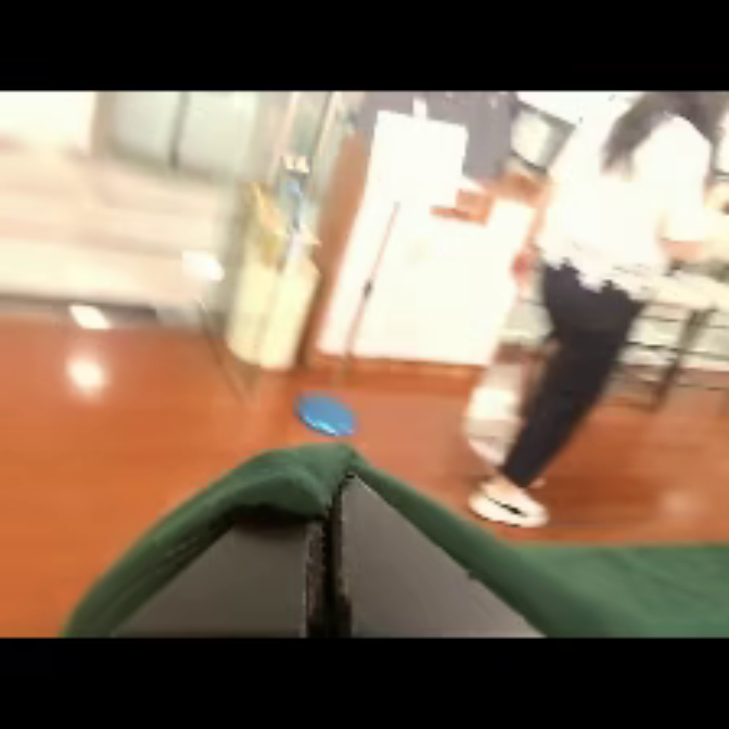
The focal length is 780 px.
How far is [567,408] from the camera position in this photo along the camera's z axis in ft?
6.162
